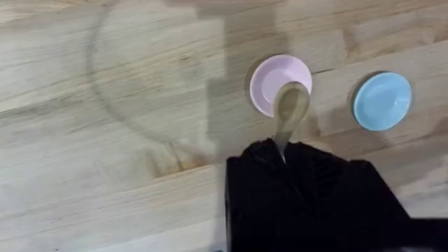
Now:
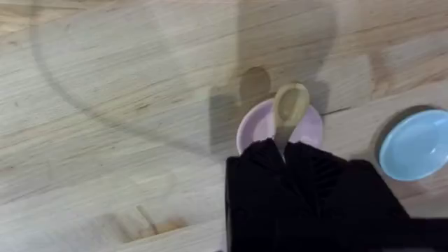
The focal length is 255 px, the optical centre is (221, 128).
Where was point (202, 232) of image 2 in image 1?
[218, 172]
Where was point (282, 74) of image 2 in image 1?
[283, 40]
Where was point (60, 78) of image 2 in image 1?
[130, 32]
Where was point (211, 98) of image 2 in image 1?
[234, 55]
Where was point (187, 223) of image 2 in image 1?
[206, 163]
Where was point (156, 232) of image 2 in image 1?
[181, 168]
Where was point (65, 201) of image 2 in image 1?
[115, 135]
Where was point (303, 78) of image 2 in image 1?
[297, 44]
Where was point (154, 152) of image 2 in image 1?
[188, 96]
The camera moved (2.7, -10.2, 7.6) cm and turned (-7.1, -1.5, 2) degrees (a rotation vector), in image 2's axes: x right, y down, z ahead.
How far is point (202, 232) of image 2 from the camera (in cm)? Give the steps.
Match in image 1: (218, 172)
Lens distortion: small
Without the rotation = (218, 172) rotated by (7.1, 1.5, -2) degrees = (226, 140)
Parallax in y = 140 - 232 = -92 px
Pixels from centre = 140 - 128 = 12 px
Depth = (focal length * move down - pixels from centre * move ahead) / parallax = (255 * (-10.2) - 12 * 7.6) / (-92) = (-2601 - 91.2) / (-92) = -2692.2 / (-92) = 29.3 cm
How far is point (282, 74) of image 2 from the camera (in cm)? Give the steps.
Match in image 1: (283, 40)
Lens distortion: small
Without the rotation = (283, 40) rotated by (7.1, 1.5, -2) degrees = (290, 0)
Parallax in y = 0 - 74 = -74 px
Pixels from centre = 0 - 128 = -128 px
Depth = (focal length * move down - pixels from centre * move ahead) / parallax = (255 * (-10.2) - (-128) * 7.6) / (-74) = (-2601 - (-972.8)) / (-74) = -1628.2 / (-74) = 22.0 cm
